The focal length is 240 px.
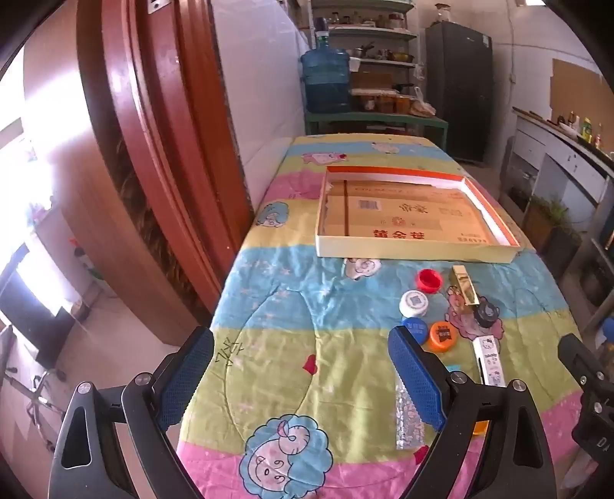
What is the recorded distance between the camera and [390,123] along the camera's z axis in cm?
171.4

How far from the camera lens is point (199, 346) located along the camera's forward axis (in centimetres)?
9.3

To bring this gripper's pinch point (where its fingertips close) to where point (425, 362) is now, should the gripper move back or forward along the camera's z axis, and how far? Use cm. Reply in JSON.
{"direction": "back", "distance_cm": 5.5}

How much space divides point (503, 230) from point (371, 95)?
1.137 meters

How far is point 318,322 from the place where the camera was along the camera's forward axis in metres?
0.232

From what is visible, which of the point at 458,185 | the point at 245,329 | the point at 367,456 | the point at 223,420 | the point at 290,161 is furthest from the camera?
the point at 290,161

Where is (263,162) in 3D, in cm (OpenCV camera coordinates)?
(-8.3, -21.3, 46.6)

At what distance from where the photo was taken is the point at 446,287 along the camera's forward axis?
245mm

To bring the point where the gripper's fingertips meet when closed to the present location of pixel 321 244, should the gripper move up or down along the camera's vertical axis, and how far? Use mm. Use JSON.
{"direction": "up", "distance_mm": 56}

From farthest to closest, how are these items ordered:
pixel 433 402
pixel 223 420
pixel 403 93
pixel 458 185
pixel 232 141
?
pixel 403 93 > pixel 458 185 > pixel 232 141 > pixel 223 420 > pixel 433 402

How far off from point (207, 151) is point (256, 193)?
16.9 cm

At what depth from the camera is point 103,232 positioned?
37.7 cm

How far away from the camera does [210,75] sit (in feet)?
0.733

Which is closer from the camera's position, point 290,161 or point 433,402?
point 433,402

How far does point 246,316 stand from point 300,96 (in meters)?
1.135

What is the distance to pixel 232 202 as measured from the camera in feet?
1.137

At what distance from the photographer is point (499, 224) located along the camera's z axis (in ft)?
0.917

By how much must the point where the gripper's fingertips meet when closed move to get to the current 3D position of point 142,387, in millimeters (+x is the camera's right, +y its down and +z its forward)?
(-56, 8, -71)

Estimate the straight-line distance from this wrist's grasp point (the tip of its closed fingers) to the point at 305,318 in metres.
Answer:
0.109

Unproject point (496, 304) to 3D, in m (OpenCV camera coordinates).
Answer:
(0.230, 0.050, 0.210)

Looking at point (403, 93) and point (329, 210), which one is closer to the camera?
point (329, 210)

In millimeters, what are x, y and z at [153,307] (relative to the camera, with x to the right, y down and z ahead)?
(-431, 129, 578)

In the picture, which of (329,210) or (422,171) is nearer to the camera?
(329,210)

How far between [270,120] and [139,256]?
17.03 inches

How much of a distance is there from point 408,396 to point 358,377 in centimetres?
4.9

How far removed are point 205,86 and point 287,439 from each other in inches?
15.41

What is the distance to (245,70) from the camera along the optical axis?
1.053 ft
